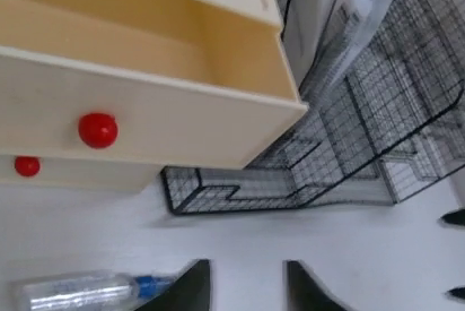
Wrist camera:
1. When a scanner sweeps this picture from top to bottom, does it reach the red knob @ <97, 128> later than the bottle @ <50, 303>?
no
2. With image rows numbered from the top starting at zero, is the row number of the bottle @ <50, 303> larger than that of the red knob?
yes
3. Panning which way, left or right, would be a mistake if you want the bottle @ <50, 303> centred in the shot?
right
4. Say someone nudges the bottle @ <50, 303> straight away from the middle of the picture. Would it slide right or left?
left
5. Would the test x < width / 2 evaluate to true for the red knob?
yes
